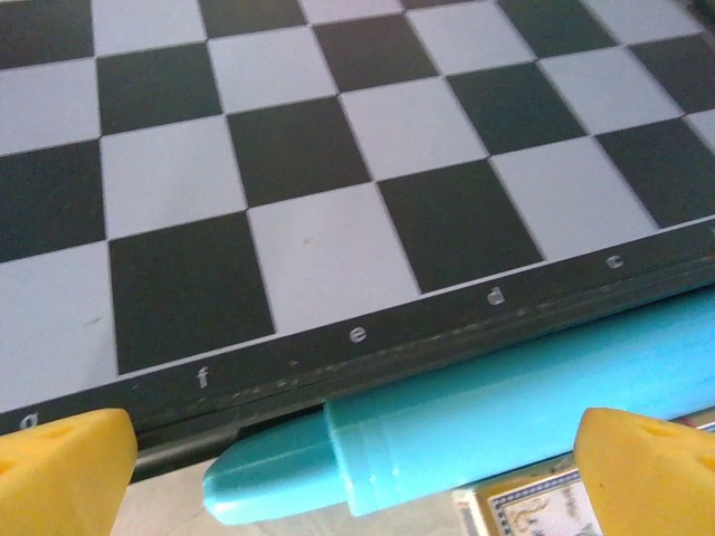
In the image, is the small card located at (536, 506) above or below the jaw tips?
below
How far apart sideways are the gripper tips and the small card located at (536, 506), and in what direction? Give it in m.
right 0.049 metres
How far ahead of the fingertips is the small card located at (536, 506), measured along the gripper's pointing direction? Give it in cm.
0.9 centimetres
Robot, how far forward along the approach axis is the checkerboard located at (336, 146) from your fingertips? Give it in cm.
7.7 centimetres
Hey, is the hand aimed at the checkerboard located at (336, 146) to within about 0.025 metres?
no
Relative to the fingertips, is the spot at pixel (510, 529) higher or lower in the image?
lower
